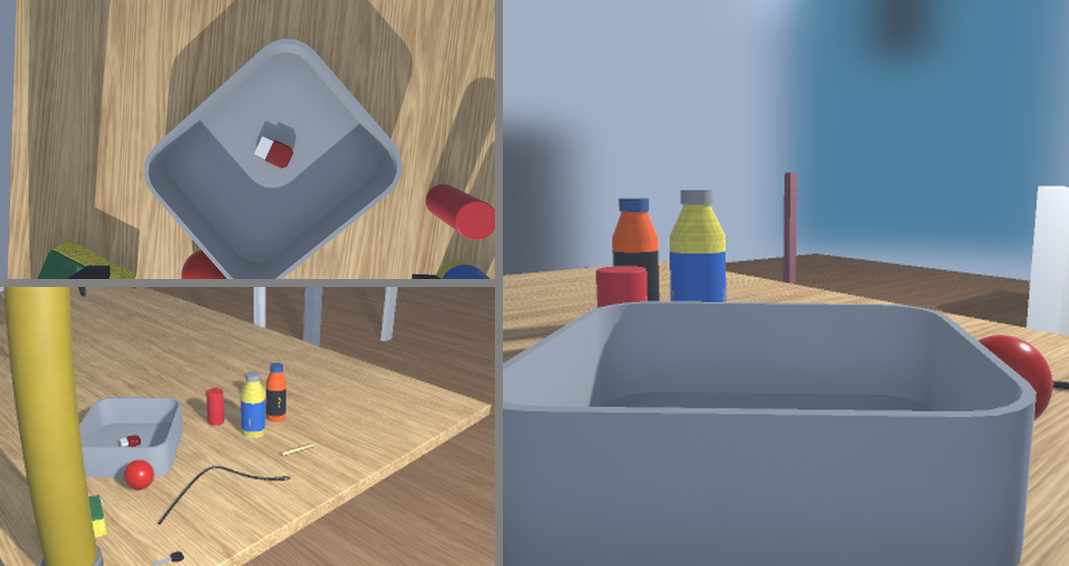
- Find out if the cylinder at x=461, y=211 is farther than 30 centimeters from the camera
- Yes
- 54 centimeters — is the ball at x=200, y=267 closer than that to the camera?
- Yes
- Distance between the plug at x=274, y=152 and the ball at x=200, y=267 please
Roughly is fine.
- 15 centimeters
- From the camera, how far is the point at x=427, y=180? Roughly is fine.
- 45 centimeters
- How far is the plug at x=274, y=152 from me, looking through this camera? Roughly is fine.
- 44 centimeters
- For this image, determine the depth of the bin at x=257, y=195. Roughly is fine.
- 46 centimeters
